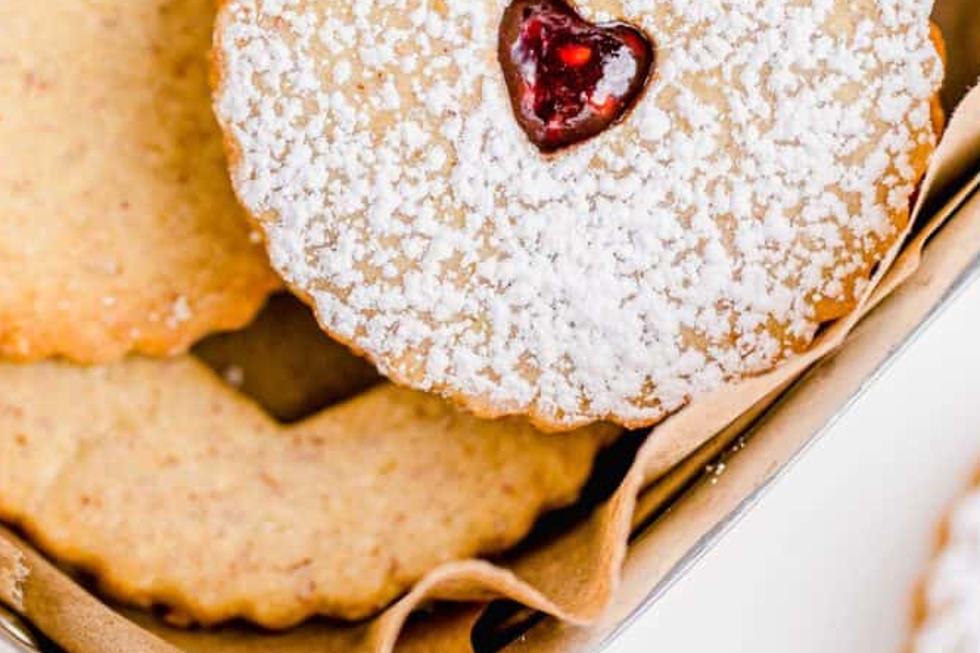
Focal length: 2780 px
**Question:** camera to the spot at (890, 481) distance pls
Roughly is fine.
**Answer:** Estimated at 29 centimetres.

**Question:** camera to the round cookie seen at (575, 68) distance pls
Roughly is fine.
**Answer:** Estimated at 24 centimetres.

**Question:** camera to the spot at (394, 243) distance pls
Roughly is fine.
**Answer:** Estimated at 25 centimetres.

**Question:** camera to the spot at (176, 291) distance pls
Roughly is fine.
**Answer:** Estimated at 26 centimetres.

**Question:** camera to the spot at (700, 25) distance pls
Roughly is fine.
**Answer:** Estimated at 24 centimetres.

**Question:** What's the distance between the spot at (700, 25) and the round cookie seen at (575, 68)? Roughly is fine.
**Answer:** Around 1 centimetre.

